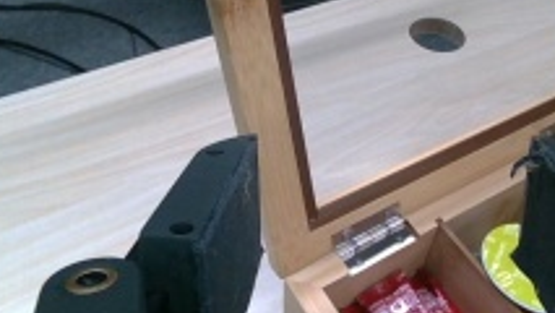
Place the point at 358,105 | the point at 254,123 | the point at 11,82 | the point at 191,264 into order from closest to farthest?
the point at 191,264 → the point at 254,123 → the point at 358,105 → the point at 11,82

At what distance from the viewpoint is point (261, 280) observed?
331 millimetres

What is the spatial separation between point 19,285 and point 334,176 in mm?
197

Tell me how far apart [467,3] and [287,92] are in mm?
99

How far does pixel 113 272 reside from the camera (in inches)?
2.83

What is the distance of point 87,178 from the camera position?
38.1 centimetres

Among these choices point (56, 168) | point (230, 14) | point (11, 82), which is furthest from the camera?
point (11, 82)

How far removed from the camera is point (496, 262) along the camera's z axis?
250 millimetres

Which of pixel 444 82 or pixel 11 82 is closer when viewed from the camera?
pixel 444 82

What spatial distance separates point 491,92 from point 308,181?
11.1 centimetres

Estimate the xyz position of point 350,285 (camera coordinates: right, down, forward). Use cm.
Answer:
(3.5, 6.0, 26.0)

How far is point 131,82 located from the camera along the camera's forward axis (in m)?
0.44

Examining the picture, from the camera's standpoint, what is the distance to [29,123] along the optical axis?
414 mm

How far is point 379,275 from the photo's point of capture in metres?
0.27

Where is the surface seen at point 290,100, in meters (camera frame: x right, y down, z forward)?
(0.006, -0.021, 0.217)

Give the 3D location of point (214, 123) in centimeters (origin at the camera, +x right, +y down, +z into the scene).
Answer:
(-4.3, -2.3, 41.4)

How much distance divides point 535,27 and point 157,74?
282 millimetres

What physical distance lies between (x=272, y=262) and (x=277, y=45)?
98mm

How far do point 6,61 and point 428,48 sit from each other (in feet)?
4.53

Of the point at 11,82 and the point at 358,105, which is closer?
the point at 358,105

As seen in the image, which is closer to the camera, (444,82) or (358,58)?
(358,58)

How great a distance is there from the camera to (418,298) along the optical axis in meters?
0.27

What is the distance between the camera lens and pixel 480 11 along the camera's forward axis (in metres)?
0.25
